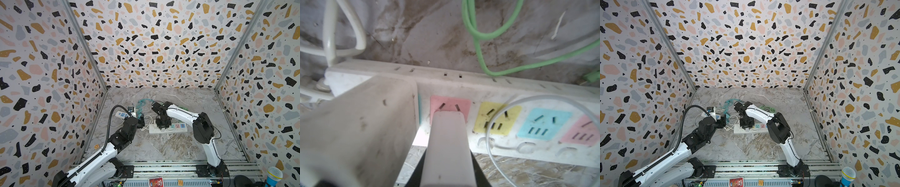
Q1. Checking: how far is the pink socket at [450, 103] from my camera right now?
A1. around 0.088 m

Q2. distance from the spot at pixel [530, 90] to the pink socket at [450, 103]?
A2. around 0.063 m

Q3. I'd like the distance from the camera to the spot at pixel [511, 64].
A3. around 0.100 m

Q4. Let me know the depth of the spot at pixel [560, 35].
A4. around 0.086 m

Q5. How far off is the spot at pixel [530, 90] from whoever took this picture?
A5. around 0.081 m

